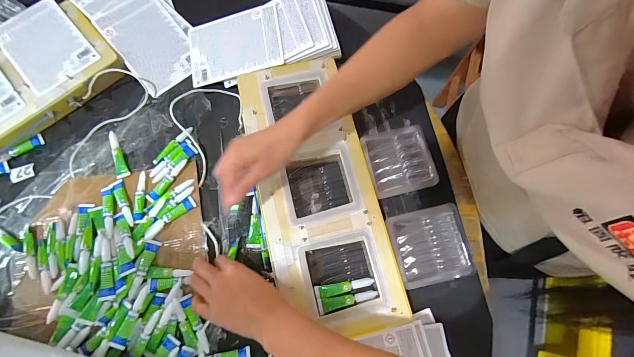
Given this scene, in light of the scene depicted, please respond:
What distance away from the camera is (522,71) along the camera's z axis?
0.249 m

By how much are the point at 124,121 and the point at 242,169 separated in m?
0.293

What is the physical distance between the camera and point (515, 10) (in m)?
0.229

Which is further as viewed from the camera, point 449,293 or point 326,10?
point 326,10

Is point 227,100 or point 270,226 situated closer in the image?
point 270,226

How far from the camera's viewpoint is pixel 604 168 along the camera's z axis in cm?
20.2

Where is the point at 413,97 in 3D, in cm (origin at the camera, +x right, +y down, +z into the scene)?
(16.9, -14.0, 53.5)

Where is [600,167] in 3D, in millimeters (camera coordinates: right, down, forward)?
(190, -7, 205)

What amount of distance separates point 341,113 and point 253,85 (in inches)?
7.69

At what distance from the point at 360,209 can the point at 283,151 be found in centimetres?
15.3

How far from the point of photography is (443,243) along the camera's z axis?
452 mm

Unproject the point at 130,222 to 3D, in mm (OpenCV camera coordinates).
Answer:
(-281, 65, 460)

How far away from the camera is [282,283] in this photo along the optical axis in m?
0.417

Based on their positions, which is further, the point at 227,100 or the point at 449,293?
the point at 227,100

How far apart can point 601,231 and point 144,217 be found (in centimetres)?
51.9

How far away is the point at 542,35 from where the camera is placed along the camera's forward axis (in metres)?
0.225

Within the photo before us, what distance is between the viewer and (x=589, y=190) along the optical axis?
21.2 cm

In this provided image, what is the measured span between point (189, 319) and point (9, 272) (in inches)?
10.97

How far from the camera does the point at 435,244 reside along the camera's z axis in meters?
0.451

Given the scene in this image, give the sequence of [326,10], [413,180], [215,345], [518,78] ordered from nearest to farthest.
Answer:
1. [518,78]
2. [215,345]
3. [413,180]
4. [326,10]

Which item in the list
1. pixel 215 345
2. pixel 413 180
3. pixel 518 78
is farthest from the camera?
pixel 413 180

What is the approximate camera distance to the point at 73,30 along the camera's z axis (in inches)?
20.39

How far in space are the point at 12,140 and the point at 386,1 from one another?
82.9cm
